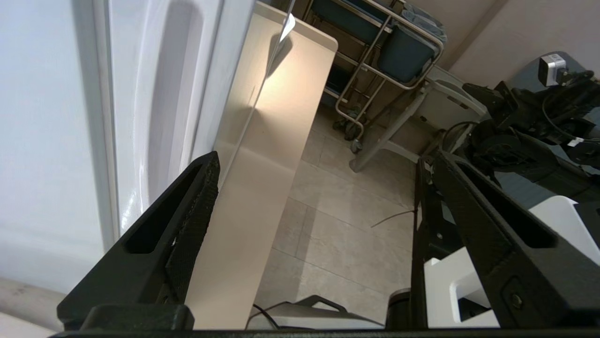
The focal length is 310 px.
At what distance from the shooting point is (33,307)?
26.1 centimetres

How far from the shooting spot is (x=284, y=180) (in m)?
0.476

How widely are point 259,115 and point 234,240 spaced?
0.260 metres

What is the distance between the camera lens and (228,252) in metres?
0.363

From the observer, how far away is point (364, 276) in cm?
177.7

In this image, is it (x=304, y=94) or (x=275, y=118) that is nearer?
(x=275, y=118)

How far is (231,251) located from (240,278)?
3.3 centimetres

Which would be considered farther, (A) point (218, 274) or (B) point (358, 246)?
(B) point (358, 246)

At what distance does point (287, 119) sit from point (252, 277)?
1.049 ft

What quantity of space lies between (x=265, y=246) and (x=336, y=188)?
1666mm

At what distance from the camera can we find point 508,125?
2.073 feet

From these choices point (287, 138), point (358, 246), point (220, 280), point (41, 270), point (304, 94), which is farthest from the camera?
point (358, 246)

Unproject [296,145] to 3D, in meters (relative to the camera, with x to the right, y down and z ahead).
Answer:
(-0.004, -0.050, 0.542)

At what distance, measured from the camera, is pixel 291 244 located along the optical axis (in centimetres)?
171.0

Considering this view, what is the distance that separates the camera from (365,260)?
1852mm

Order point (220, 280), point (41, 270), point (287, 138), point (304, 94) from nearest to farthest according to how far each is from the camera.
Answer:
point (41, 270) → point (220, 280) → point (287, 138) → point (304, 94)

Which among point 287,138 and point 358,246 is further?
point 358,246

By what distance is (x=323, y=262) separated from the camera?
1735mm

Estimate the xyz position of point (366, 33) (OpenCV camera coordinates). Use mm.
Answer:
(395, -817, 1766)

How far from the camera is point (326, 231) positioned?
1881 millimetres

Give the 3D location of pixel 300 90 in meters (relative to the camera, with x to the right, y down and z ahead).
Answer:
(0.002, -0.181, 0.670)

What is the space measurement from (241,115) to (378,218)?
176.7 cm

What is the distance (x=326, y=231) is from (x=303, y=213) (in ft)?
0.629
